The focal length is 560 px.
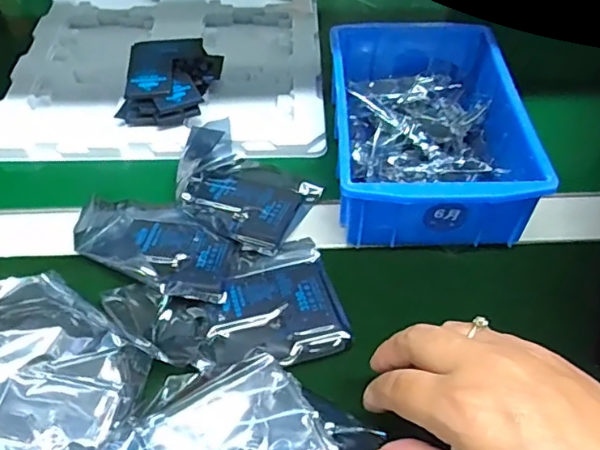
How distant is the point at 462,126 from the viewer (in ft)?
1.391

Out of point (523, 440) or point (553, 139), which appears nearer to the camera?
point (523, 440)

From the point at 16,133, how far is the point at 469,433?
41.9 centimetres

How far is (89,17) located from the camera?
59.1 centimetres

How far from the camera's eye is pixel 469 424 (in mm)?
209

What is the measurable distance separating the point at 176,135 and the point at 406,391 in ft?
0.991

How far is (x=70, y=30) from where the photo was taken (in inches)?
22.65

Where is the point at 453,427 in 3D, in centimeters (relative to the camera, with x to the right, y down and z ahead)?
(5.8, 7.7, 21.4)

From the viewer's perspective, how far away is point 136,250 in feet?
1.256

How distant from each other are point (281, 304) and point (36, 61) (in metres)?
0.358

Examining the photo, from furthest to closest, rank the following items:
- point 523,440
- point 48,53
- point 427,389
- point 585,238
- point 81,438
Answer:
point 48,53
point 585,238
point 81,438
point 427,389
point 523,440

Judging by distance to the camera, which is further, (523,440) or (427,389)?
(427,389)

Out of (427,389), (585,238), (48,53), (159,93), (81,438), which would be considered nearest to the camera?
(427,389)

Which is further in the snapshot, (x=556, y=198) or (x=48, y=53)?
(x=48, y=53)

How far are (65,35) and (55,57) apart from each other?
0.131 ft

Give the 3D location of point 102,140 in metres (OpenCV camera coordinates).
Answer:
(-0.162, -0.069, 0.461)

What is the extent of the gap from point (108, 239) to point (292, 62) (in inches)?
9.78

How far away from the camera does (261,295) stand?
0.361 m

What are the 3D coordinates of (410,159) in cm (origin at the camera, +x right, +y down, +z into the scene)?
(8.1, -4.8, 41.2)

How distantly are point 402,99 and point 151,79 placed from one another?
0.659 ft

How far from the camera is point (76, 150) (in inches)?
17.94

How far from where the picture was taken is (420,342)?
0.250 metres

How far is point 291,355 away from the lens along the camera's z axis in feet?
1.095
